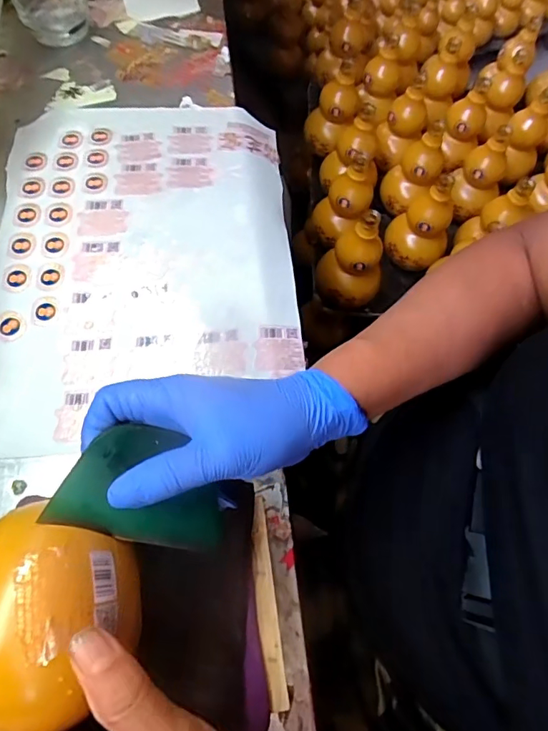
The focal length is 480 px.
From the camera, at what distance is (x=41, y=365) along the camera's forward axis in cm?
40.9

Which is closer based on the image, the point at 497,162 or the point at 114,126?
the point at 114,126

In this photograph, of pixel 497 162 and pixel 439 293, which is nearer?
pixel 439 293

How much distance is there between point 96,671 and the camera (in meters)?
0.189

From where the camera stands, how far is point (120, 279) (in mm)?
437

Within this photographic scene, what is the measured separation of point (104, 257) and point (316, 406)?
0.280m

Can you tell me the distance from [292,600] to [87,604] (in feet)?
0.531

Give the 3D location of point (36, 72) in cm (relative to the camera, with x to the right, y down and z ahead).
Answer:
(-27.6, -34.1, 56.1)

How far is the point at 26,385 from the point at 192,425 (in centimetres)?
21.7

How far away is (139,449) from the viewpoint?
25.5cm

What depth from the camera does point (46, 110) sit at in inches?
20.68

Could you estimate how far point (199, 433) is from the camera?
0.255m

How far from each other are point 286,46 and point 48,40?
94.0cm

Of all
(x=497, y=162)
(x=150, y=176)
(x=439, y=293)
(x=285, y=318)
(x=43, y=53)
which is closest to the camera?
(x=439, y=293)

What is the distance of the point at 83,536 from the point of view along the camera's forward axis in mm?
225

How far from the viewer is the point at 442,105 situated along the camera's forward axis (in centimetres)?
90.9

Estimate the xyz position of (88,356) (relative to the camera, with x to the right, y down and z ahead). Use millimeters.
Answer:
(-158, -8, 410)

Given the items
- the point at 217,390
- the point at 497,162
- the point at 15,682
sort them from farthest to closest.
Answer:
1. the point at 497,162
2. the point at 217,390
3. the point at 15,682

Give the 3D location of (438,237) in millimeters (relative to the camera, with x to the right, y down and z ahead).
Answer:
(264, -204, 770)

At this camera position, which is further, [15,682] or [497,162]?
[497,162]

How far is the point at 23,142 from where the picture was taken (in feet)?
1.634

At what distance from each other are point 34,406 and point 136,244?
0.561 ft

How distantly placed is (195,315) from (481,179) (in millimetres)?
632
